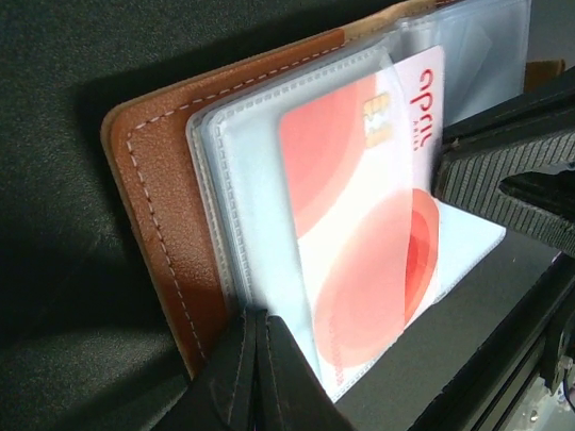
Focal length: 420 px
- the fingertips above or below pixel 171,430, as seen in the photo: above
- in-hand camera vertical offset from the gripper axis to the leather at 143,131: up 2.0 inches
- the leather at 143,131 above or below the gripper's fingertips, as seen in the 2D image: above
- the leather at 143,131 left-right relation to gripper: left
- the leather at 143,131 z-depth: 2.7 inches
